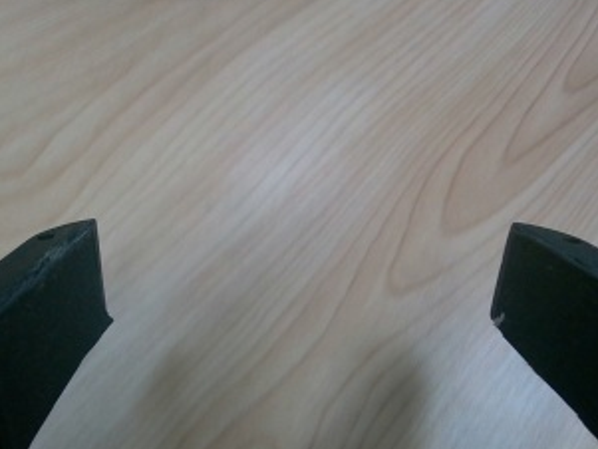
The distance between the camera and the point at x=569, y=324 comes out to 7.8 cm.
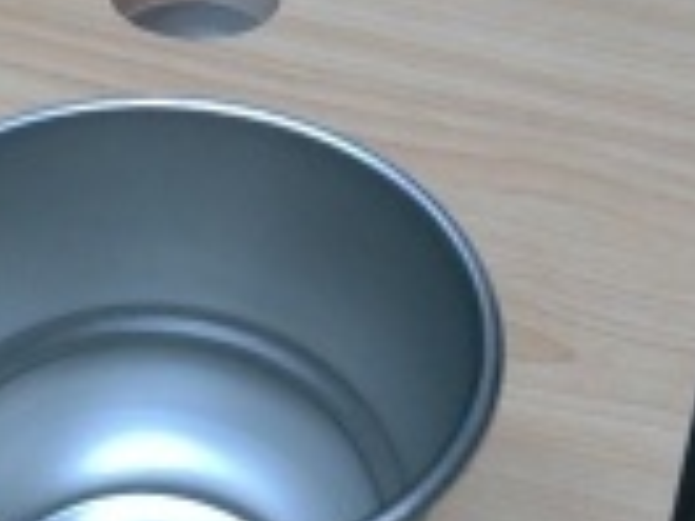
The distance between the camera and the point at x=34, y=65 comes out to 30.6 cm.
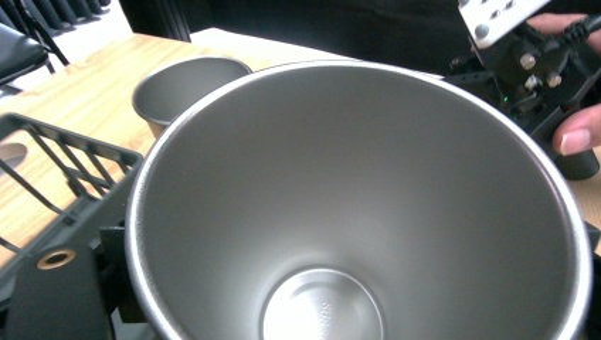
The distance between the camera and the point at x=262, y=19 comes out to 129.3 cm.
